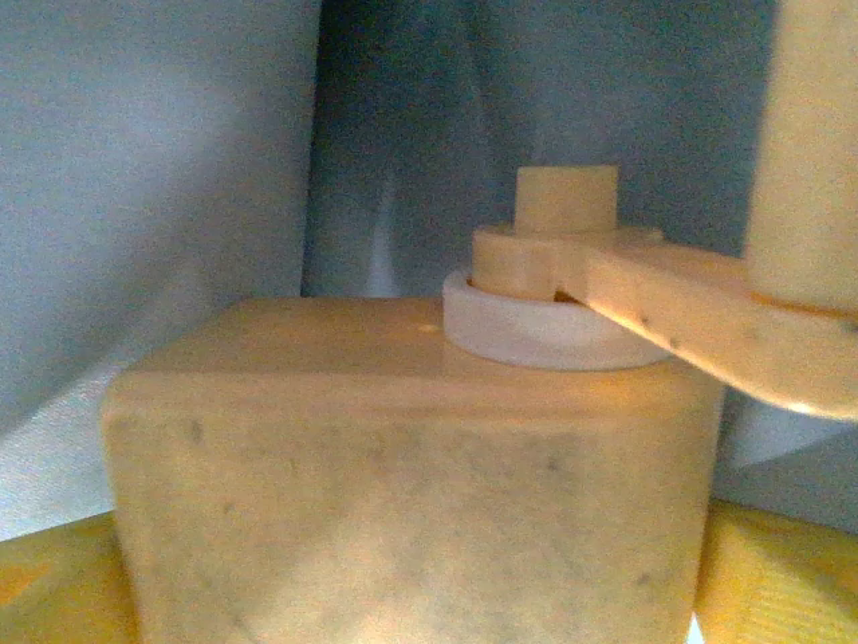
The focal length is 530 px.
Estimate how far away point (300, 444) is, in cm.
6.5
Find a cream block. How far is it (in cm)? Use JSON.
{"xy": [404, 444], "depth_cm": 6.4}
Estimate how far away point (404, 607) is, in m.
0.07
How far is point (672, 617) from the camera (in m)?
0.07
